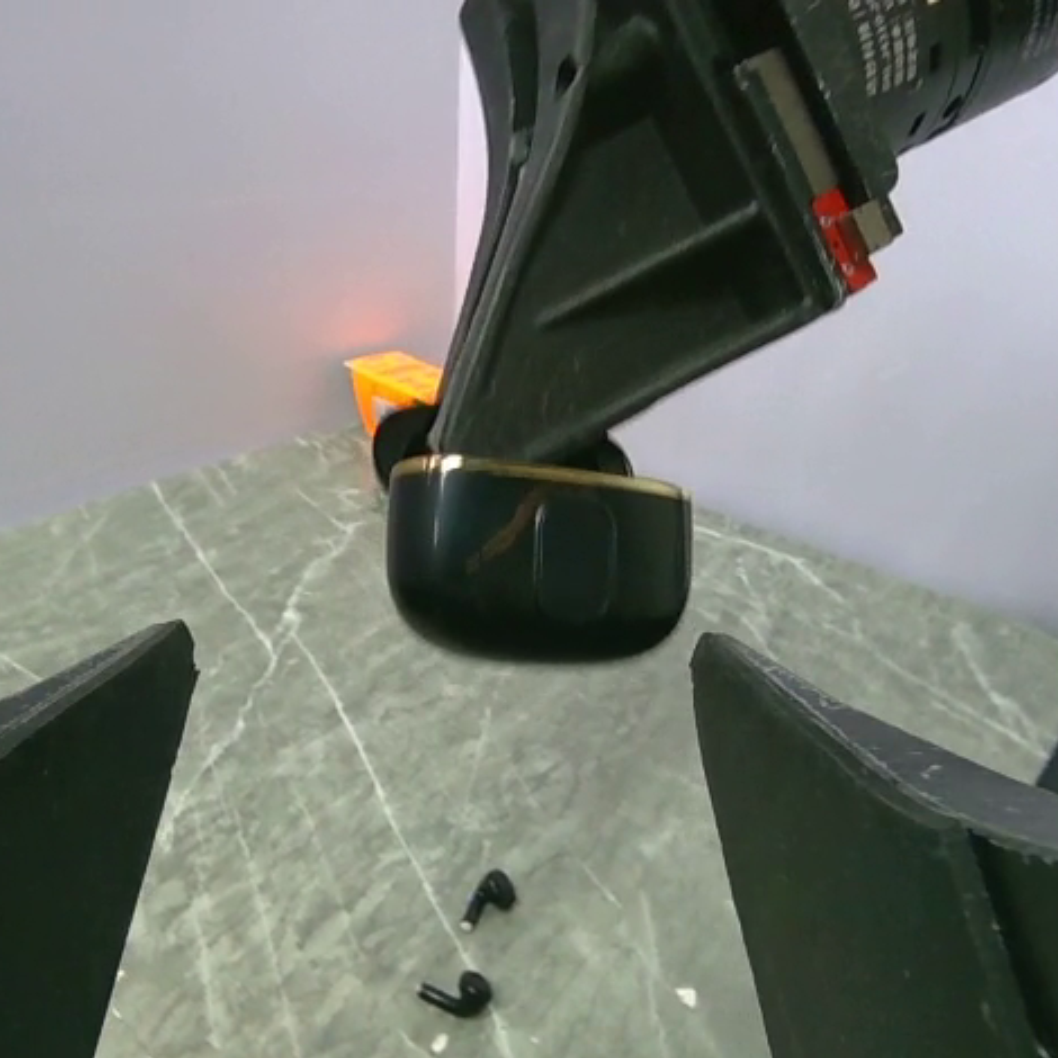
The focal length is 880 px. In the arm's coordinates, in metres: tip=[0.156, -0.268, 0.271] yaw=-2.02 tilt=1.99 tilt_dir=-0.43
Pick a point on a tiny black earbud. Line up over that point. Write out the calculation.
Tiny black earbud: pixel (476, 996)
Where the gripper would land: (441, 650)
Gap right in the image ≈ 0.016 m
Gap up in the image ≈ 0.118 m (measured in the arm's xy plane; from this camera angle, the point appears below the landing spot)
Image right, in the arm's axes = (cos(yaw), sin(yaw)) = (cos(-2.02), sin(-2.02)) = (-0.434, -0.901)
Image up, in the arm's axes = (-sin(yaw), cos(yaw)) = (0.901, -0.434)
Move = gap right × image right + gap up × image up = 0.016 × (-0.434, -0.901) + 0.118 × (0.901, -0.434) = (0.099, -0.066) m
Target = tip + move = (0.156, -0.268) + (0.099, -0.066) = (0.255, -0.334) m
Length of the move = √(0.099² + (-0.066)²) = 0.119 m
Already lined up (within 0.02 m)? 0.119 ≥ 0.02, so no
